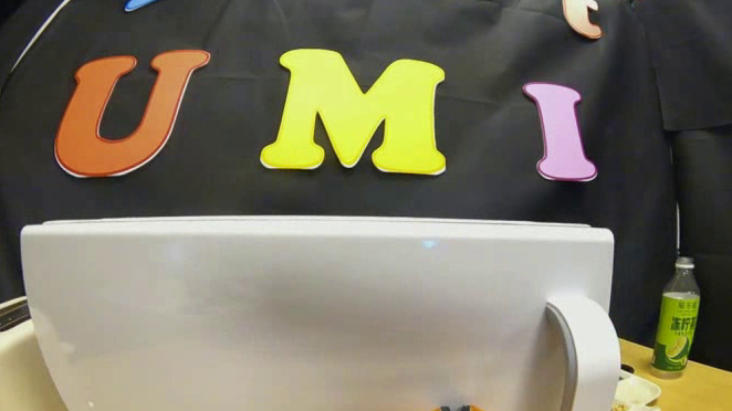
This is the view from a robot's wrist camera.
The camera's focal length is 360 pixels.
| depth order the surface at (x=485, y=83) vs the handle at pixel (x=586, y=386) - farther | surface at (x=485, y=83) |
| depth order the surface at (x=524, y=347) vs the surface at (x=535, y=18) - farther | surface at (x=535, y=18) |
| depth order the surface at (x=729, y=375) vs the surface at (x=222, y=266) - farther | surface at (x=729, y=375) |
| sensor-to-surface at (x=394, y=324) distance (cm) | 13.7 |
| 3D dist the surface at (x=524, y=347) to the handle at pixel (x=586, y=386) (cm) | 3.8 |
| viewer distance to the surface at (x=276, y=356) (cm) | 13.5 |
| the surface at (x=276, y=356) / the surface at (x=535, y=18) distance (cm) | 100.4 |
